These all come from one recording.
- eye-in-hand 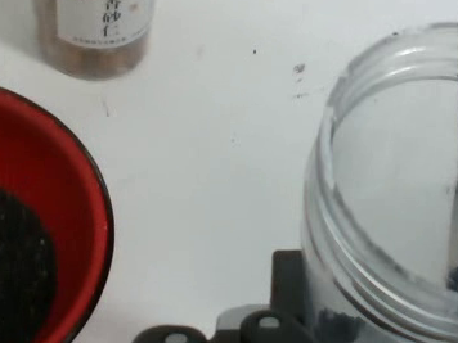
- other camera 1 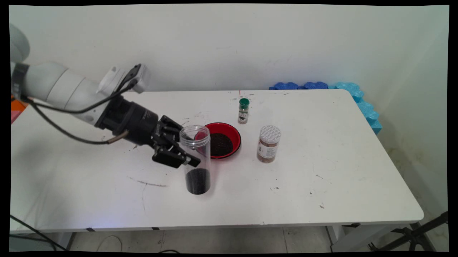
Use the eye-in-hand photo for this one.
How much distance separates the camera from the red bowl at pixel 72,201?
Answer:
0.362 metres
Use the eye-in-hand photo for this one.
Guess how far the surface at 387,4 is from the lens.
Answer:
0.520 metres
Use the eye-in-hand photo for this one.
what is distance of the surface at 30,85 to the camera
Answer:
0.441 metres
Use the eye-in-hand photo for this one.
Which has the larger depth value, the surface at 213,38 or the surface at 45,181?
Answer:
the surface at 213,38
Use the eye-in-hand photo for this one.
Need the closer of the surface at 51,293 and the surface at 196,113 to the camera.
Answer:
the surface at 51,293
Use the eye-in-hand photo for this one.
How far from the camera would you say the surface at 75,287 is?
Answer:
0.344 metres
